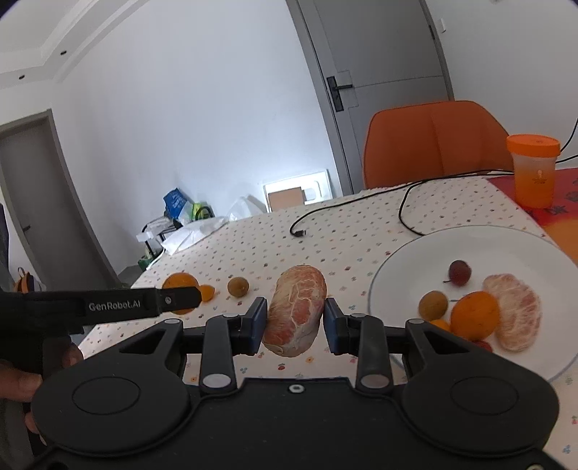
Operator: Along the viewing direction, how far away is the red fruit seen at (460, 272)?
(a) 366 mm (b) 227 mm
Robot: (b) 227 mm
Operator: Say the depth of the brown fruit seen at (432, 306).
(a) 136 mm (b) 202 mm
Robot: (b) 202 mm
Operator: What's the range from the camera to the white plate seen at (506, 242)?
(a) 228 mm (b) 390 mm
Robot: (a) 228 mm
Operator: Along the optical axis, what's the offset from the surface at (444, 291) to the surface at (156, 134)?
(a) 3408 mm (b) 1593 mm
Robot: (b) 1593 mm
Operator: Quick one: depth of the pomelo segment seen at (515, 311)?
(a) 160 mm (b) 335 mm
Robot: (a) 160 mm
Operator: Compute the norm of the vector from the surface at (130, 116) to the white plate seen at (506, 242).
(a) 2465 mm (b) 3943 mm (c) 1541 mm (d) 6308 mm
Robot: (a) 2465 mm
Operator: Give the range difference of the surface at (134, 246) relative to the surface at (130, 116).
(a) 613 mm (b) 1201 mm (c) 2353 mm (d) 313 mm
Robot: (a) 613 mm
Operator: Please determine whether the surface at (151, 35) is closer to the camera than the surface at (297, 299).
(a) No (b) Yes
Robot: (a) No
